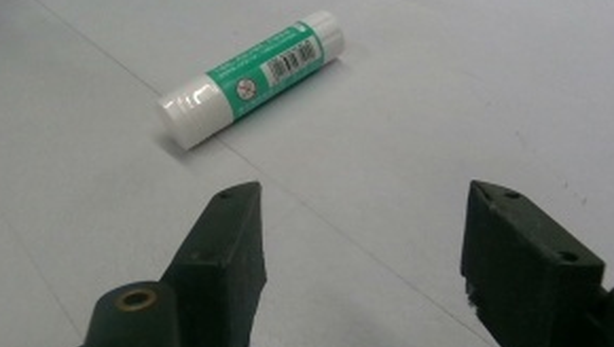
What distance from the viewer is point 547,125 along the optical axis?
7.73 inches

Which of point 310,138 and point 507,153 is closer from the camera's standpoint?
point 507,153

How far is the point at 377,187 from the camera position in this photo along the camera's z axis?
18.7cm

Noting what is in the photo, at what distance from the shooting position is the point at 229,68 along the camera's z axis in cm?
21.1

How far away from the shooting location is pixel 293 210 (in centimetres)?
18.5

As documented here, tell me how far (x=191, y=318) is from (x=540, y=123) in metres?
0.178

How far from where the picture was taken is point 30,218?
202mm

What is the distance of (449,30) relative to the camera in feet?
0.823

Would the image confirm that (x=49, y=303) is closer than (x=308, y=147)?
Yes

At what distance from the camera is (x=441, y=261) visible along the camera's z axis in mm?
161

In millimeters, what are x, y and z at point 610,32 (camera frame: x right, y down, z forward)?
(156, -72, 232)

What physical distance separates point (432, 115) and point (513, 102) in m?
0.037

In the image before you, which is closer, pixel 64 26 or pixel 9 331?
pixel 9 331

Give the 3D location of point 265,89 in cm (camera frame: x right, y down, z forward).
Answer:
(-1.9, -3.9, 21.7)

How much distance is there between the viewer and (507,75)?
22.1 centimetres

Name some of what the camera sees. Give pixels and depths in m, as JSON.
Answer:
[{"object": "glue stick", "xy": [250, 77], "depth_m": 0.211}]

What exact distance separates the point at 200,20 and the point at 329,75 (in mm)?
106

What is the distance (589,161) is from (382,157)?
83mm
